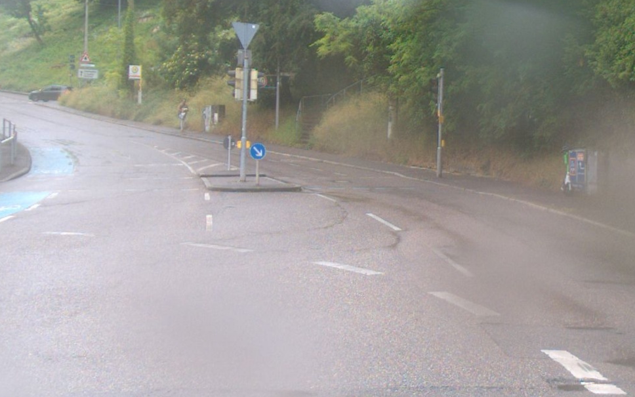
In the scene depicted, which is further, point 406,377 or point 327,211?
point 327,211

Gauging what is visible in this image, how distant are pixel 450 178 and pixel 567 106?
21.6ft

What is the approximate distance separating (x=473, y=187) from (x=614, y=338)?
2130cm

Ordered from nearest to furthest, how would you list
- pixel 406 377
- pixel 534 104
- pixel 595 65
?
pixel 406 377, pixel 595 65, pixel 534 104

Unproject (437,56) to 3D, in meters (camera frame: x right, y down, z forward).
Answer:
(3.85, -4.36, 33.82)

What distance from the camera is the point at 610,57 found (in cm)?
2236

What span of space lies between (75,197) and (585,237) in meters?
13.8

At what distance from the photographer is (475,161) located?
1385 inches

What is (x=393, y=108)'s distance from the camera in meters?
42.0

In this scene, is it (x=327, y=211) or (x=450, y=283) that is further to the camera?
(x=327, y=211)

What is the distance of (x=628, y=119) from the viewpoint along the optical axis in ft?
80.0

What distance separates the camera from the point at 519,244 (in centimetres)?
1646

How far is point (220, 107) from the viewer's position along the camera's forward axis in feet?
193

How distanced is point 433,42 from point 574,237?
72.4ft

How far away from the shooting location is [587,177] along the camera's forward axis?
87.7 feet

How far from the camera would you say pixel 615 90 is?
2362 cm

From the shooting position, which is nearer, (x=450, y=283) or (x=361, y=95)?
(x=450, y=283)

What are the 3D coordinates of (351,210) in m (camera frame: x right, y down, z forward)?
(0.72, 0.24, 22.20)

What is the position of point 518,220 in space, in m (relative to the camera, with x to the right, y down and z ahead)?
(3.92, 0.41, 20.48)

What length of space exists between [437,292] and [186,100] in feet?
162

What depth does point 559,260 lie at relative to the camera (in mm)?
14370

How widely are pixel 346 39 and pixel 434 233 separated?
2440 cm

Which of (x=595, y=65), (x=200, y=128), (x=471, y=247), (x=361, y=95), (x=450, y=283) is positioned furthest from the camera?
(x=200, y=128)
